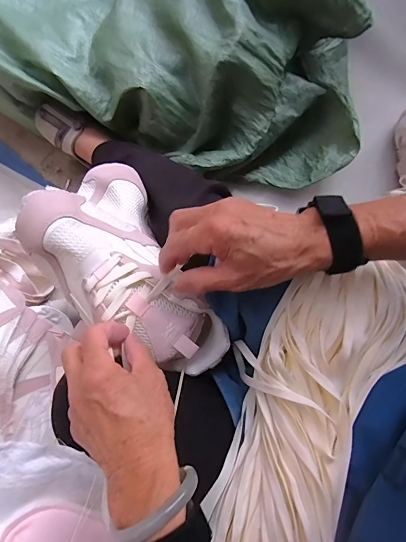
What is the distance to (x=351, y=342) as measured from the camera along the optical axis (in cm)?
30.8

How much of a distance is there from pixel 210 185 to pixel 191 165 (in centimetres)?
24.0

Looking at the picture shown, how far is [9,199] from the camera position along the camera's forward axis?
27.60 inches

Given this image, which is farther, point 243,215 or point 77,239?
point 77,239

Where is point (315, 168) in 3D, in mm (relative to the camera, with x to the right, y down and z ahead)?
(229, -216, 728)

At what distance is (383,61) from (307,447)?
92.4cm

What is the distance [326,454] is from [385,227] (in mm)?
199

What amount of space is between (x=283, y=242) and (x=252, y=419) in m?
0.19

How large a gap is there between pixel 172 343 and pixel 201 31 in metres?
0.54

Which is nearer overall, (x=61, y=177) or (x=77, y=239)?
(x=77, y=239)

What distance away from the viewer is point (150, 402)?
0.24 metres

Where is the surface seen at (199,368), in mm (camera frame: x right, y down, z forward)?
(-6, 102, 363)

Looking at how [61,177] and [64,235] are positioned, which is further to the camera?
[61,177]

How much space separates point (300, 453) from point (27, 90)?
703 mm

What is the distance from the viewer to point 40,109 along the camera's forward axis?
2.022ft

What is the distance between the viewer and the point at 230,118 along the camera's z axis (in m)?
0.66

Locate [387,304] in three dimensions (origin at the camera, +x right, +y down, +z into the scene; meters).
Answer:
(0.163, 0.029, 0.323)

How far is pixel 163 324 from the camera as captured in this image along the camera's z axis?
32.3cm

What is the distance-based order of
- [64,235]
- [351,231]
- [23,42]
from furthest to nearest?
[23,42]
[64,235]
[351,231]

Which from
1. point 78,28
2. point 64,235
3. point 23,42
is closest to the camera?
point 64,235

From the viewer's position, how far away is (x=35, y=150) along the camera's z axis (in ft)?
2.37

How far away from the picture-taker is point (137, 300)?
1.039ft

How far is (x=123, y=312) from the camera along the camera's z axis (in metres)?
0.31
